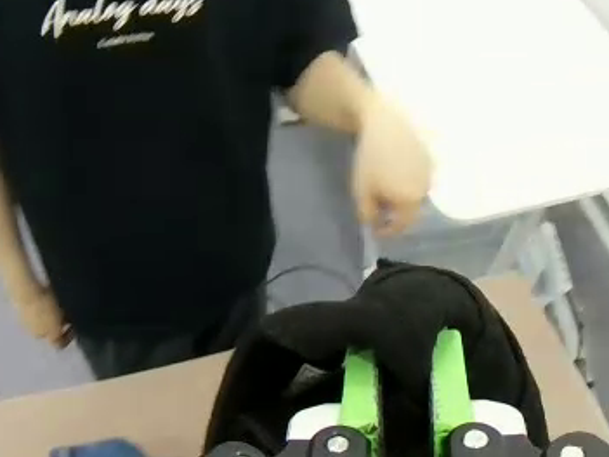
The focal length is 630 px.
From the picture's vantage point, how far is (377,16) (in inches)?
47.40

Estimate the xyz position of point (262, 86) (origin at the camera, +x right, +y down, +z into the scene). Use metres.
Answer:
(-0.049, -0.160, 0.702)

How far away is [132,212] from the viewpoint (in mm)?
709

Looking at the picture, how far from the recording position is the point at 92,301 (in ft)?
2.694

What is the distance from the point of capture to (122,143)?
0.639m

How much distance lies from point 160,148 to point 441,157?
0.498 meters

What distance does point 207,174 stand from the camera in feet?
2.343

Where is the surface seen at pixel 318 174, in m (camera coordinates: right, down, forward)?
(0.045, -0.178, 2.091)

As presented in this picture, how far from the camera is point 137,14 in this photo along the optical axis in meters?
0.547

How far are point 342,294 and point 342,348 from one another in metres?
1.719

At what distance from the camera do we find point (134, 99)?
608 millimetres

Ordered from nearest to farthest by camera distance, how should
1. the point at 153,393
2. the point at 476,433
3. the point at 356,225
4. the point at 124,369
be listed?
the point at 476,433, the point at 153,393, the point at 124,369, the point at 356,225

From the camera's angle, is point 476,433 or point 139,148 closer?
point 476,433

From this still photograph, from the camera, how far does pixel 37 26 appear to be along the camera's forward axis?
0.522 meters

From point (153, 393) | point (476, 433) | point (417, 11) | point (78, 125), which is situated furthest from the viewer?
point (417, 11)

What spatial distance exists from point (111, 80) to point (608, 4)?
5.870 ft

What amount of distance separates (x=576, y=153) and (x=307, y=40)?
22.99 inches

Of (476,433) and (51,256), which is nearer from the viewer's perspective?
(476,433)

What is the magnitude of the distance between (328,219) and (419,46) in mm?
904

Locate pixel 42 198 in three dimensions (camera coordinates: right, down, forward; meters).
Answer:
(-0.300, -0.028, 0.677)

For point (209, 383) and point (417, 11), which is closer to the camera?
point (209, 383)

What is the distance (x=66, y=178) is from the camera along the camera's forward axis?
0.652 meters

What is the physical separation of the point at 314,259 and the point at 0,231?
1.232 metres
